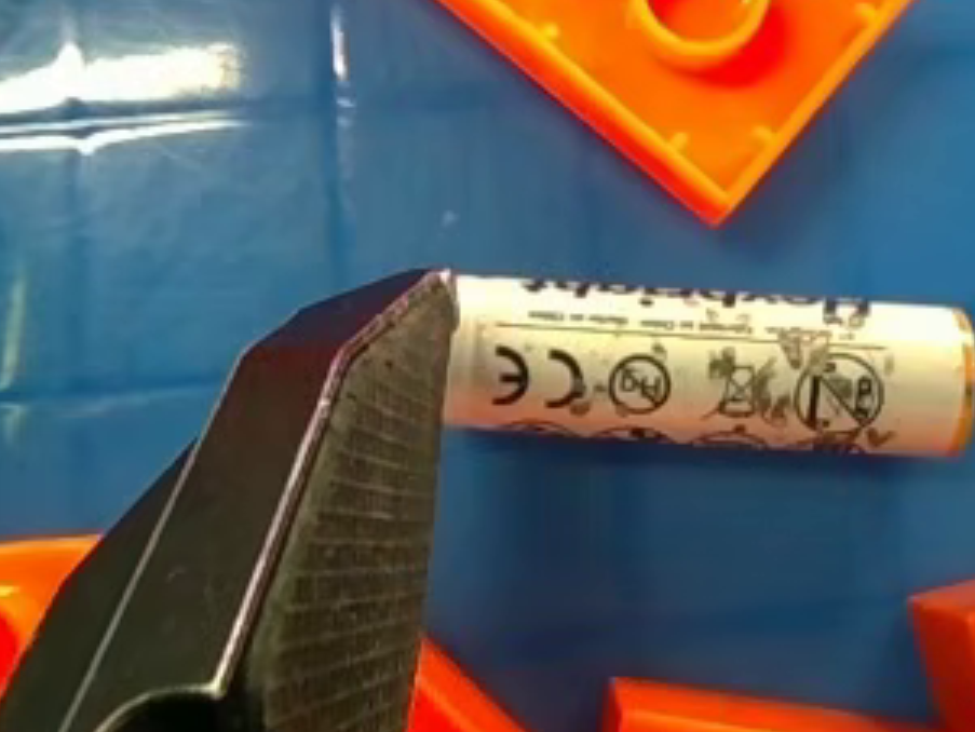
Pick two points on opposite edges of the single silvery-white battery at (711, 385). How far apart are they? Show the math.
Actual size ≈ 1.3 cm
Edges: (708, 443), (717, 294)
Size in pixels = √((717 - 708)² + (443 - 294)²) = 149 px
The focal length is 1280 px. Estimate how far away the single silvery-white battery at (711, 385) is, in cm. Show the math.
Depth = focal length × actual size / size in pixels = 1280 × 1.3 / 149 = 11.2 cm
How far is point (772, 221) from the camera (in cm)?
12.5
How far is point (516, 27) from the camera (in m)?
0.12
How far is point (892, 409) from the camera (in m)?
0.11
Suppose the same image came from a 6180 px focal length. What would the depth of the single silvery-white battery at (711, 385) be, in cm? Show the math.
Depth = focal length × actual size / size in pixels = 6180 × 1.3 / 149 = 53.9 cm
